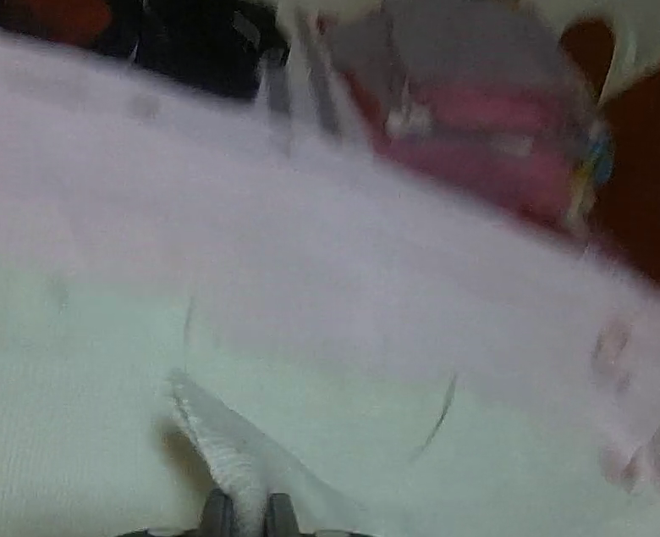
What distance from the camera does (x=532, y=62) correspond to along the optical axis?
1.408m

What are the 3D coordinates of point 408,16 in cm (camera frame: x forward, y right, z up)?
(153.2, 21.3, 65.1)

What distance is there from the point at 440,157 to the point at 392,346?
0.993 m

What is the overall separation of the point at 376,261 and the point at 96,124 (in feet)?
0.611

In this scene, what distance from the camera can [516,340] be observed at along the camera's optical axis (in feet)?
1.333

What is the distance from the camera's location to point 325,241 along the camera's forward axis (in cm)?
37.1

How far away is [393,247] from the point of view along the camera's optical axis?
404 millimetres

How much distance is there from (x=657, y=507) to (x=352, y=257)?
0.274 meters

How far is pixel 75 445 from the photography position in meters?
0.201

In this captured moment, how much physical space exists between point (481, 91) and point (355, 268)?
3.505 ft

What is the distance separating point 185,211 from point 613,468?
30.7 cm

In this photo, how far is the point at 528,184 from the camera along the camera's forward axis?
4.273ft

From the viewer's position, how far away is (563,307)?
481 mm

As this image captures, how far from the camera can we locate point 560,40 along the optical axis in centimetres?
183.1

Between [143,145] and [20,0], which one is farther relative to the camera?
[20,0]

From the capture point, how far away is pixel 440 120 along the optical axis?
1.292 m

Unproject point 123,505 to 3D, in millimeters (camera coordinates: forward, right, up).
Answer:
(195, -69, -79)

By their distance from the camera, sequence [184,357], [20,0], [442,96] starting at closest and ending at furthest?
[184,357], [20,0], [442,96]

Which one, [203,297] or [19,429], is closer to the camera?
[19,429]

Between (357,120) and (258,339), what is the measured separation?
3.399ft

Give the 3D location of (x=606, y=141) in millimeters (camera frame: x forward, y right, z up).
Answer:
(1403, 669, 321)

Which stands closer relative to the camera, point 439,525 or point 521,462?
point 439,525

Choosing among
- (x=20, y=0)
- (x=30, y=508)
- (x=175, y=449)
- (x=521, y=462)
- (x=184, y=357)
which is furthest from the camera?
(x=20, y=0)
